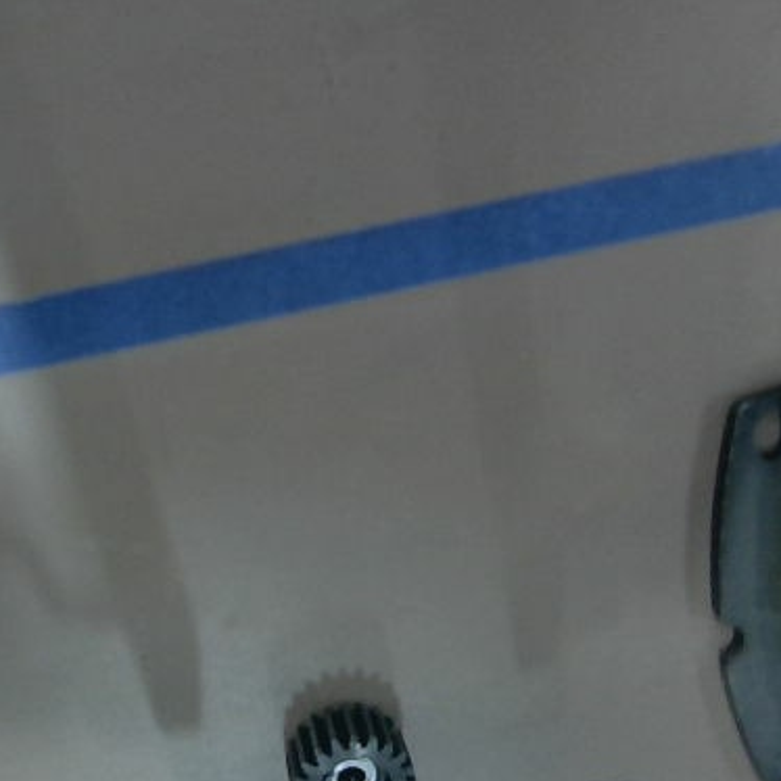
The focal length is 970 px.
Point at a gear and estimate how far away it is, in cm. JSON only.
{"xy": [351, 771], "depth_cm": 17.1}
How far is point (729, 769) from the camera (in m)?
0.191
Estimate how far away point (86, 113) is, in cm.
13.1
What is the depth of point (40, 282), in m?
0.138
